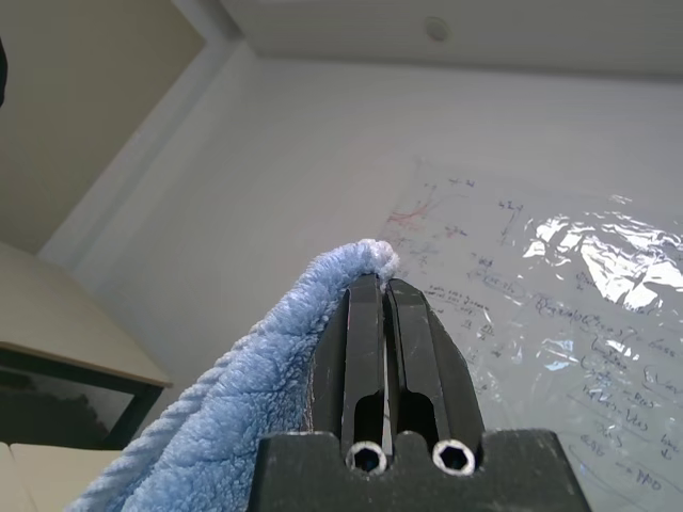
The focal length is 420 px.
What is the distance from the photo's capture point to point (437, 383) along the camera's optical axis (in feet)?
0.27

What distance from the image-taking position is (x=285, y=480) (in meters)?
0.06

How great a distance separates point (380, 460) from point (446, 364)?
0.03m

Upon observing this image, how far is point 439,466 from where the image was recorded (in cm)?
6.5

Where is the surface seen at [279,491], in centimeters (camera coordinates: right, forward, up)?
(-0.8, 6.0, -3.4)

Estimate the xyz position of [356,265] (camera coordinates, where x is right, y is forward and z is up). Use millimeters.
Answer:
(7, 134, -2)

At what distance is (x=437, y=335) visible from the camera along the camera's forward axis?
96 mm

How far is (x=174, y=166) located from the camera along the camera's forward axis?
2.34 meters

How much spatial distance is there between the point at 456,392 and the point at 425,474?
2.2cm

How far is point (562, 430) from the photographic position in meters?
0.90

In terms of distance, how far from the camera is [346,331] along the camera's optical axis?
3.95 inches

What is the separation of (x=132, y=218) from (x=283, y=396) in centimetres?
246.5

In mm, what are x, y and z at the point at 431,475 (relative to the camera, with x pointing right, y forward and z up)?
(14, 63, -33)

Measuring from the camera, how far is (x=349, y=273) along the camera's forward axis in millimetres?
134

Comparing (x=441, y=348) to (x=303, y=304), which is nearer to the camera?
(x=441, y=348)

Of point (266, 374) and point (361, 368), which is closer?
point (361, 368)

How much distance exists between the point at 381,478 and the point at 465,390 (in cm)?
2.8

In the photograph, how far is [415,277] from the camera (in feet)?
4.15
